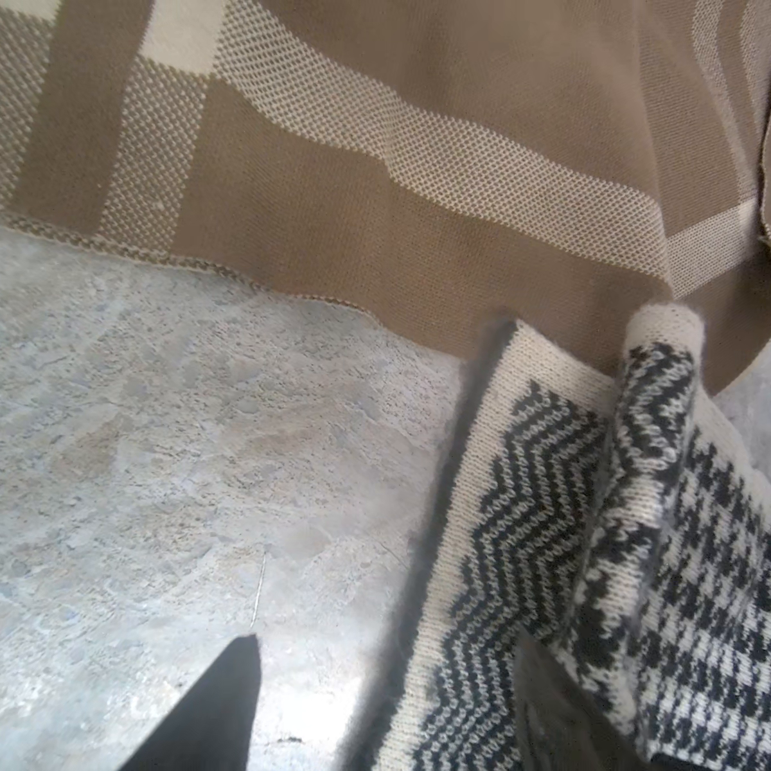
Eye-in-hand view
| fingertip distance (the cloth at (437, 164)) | 16.5 centimetres. |
